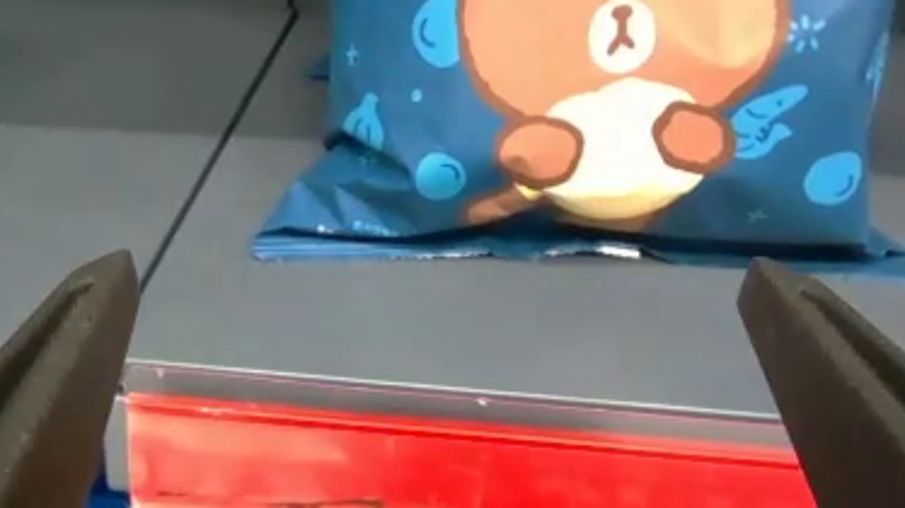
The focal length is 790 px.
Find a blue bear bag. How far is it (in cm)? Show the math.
Location: (610, 61)
Endpoints: (330, 71), (882, 71)
Size in the image = 882 - 330 = 552 px
Actual size: about 15.3 cm
Distance = focal length * actual size / size in the image = 790 * 15.3 / 552 = 21.9 cm
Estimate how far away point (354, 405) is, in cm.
20.8
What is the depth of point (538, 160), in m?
0.22
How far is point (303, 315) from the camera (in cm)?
23.0
